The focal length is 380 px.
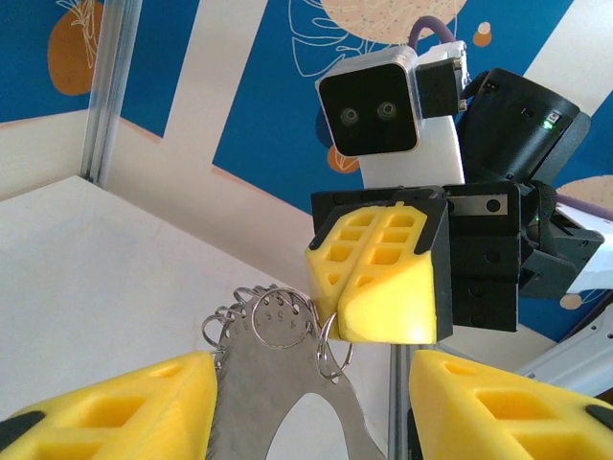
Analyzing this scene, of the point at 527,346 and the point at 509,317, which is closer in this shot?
the point at 509,317

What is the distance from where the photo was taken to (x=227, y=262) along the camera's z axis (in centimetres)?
72.2

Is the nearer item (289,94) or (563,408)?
(563,408)

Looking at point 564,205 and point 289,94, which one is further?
point 289,94

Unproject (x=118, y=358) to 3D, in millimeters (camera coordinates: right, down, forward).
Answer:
(-238, 163, 471)

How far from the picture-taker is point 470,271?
17.7 cm

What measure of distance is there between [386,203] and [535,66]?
1.810ft

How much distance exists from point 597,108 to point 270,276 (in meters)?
0.610

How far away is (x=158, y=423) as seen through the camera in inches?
2.46

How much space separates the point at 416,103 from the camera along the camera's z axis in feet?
0.549

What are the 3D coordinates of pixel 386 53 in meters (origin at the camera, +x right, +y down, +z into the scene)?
(0.035, -0.078, 0.166)

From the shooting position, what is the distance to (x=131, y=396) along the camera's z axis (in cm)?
7.2

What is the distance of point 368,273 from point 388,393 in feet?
1.840

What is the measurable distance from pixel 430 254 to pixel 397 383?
58.3 cm

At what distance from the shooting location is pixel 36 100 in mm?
598

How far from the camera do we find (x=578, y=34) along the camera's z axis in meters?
0.542

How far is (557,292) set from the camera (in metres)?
0.260

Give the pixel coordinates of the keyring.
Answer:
[259, 383]
